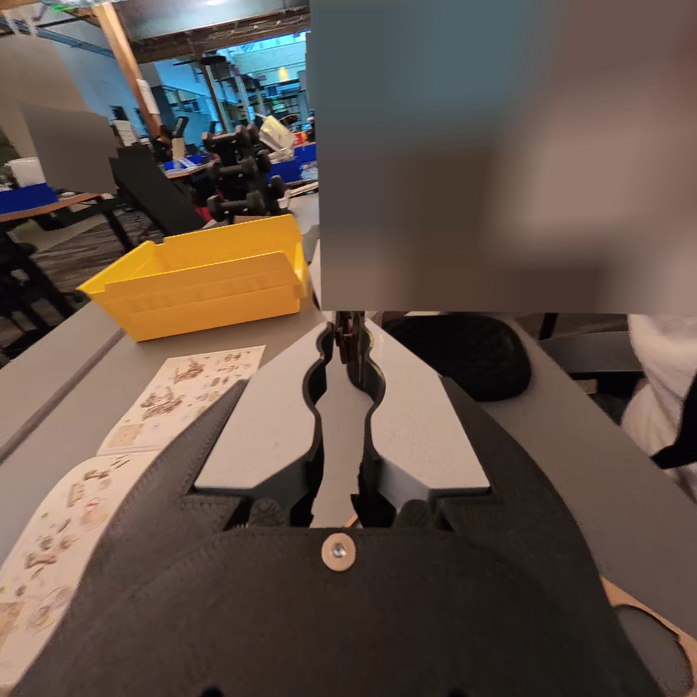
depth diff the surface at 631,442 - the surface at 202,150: -188 in
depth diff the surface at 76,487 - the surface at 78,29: -183 in
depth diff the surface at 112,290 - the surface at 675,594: 9 in
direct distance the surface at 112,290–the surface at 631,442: 23 in
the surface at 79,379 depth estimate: 16 in
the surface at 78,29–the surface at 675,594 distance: 340 in
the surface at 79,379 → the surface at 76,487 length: 9 in
